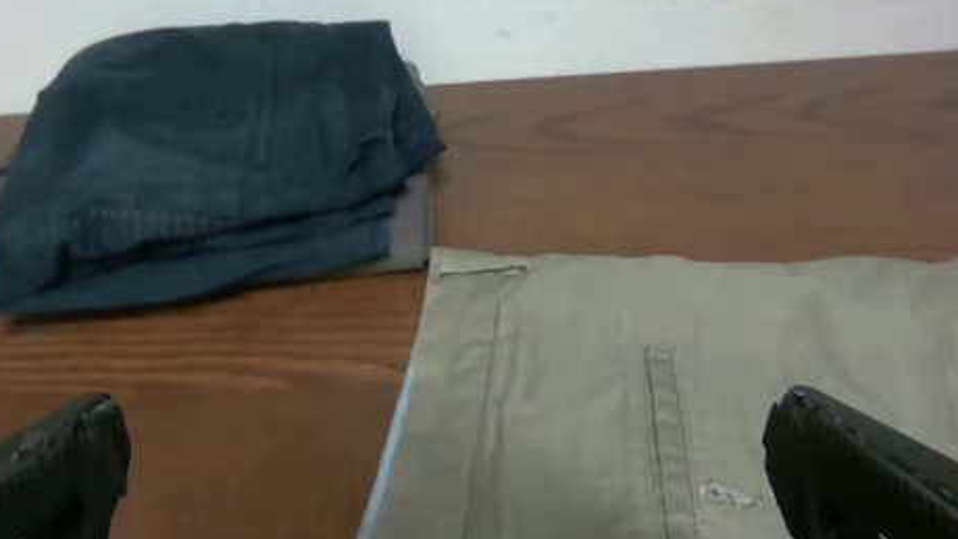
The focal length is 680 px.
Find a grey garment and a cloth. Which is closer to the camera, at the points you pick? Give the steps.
Grey garment: at (602, 369), depth ≈ 31.7 cm
Cloth: at (223, 146), depth ≈ 42.4 cm
Comparison: 31.7 < 42.4
Answer: grey garment
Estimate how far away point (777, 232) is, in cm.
39.6
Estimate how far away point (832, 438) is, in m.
0.080
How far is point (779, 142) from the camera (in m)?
0.481
